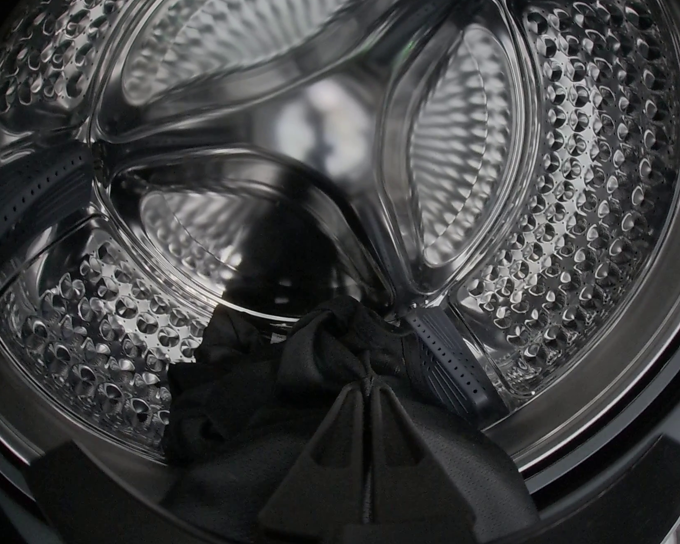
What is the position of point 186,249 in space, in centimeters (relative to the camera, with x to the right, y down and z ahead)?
(-18.2, -2.6, 22.6)

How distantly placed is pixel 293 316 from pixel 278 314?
0.075 ft

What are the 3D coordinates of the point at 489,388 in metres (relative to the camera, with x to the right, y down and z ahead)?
(0.134, 0.108, 0.154)

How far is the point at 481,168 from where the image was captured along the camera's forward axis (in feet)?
0.700

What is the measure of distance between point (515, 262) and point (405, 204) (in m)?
0.158

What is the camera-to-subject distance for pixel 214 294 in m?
0.266

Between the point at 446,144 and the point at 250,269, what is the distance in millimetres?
260

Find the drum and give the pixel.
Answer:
[594,162]

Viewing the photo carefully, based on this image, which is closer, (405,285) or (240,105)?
(240,105)

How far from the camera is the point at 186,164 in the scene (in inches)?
6.04

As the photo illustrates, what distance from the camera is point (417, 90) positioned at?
0.445ft

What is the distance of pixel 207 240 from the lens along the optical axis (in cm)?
22.2

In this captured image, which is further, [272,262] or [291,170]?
[272,262]

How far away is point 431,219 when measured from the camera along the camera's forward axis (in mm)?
235

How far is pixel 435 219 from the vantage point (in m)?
0.236

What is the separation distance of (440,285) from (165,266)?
0.364 m

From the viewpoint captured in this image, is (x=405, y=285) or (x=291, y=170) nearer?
(x=291, y=170)

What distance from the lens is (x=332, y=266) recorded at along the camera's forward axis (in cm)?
25.3
